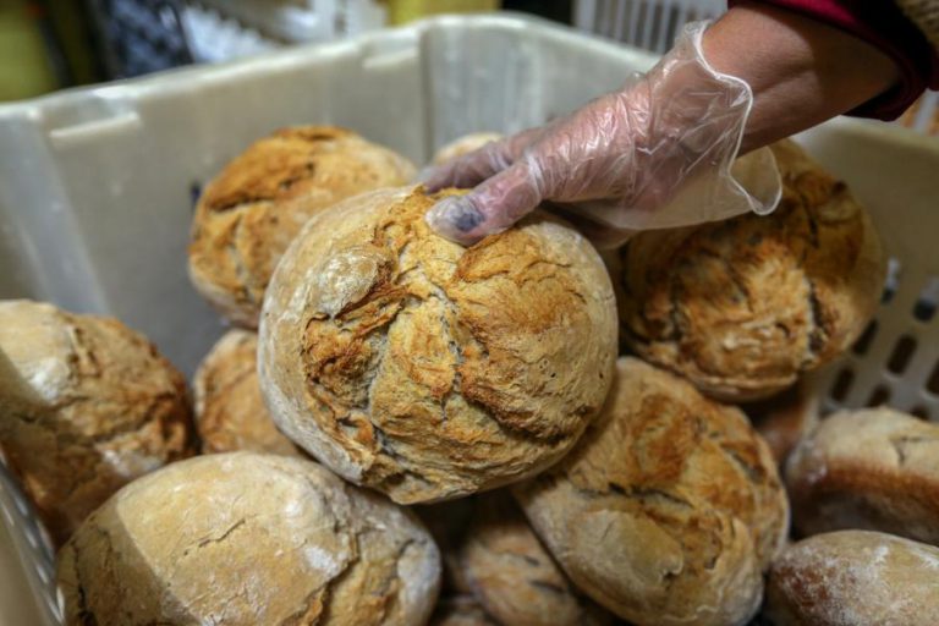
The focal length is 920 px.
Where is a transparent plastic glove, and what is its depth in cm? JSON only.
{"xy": [621, 159], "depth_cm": 52.3}
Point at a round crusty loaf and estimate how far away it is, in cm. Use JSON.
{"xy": [434, 346], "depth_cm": 47.6}
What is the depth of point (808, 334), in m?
0.585
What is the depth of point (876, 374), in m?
0.708
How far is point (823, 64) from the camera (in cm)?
46.7
